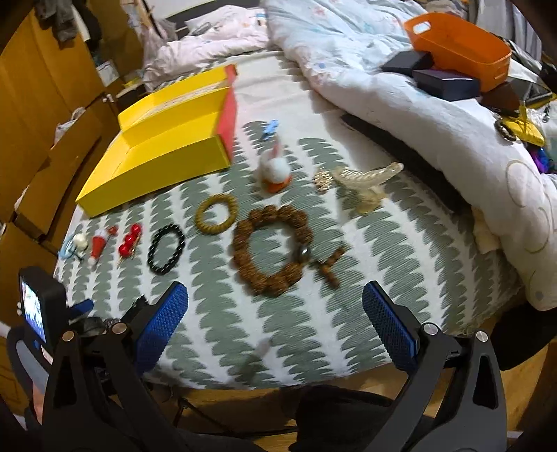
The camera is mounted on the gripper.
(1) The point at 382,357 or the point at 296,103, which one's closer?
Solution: Of the point at 296,103 and the point at 382,357, the shallower in depth is the point at 382,357.
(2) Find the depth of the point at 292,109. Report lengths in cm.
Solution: Judging by eye, the point at 292,109 is 38.8 cm from the camera.
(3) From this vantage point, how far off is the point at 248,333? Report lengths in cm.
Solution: The distance from the camera to the point at 248,333 comes out to 19.4 cm.
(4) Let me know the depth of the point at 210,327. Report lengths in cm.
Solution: The distance from the camera to the point at 210,327 is 19.9 cm.
